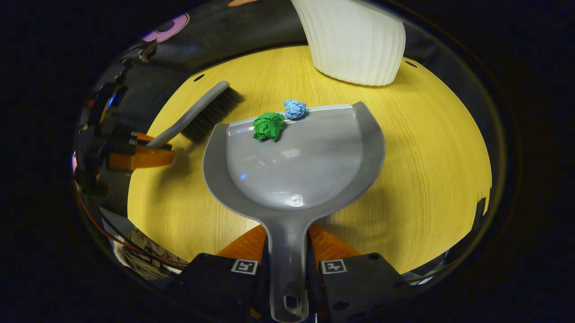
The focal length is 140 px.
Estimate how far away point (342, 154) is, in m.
0.156
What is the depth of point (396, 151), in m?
0.143
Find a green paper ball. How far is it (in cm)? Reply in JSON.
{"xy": [268, 126], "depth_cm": 17.3}
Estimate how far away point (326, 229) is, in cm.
13.1
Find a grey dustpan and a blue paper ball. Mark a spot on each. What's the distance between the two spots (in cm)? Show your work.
Grey dustpan: pixel (300, 157), depth ≈ 16.7 cm
Blue paper ball: pixel (295, 109), depth ≈ 17.1 cm
Gap across the image ≈ 7.1 cm
Depth gap = 17.1 - 16.7 = 0.4 cm
Distance = √(gap across the image² + depth gap²) = √(7.1² + 0.4²) = 7.1 cm
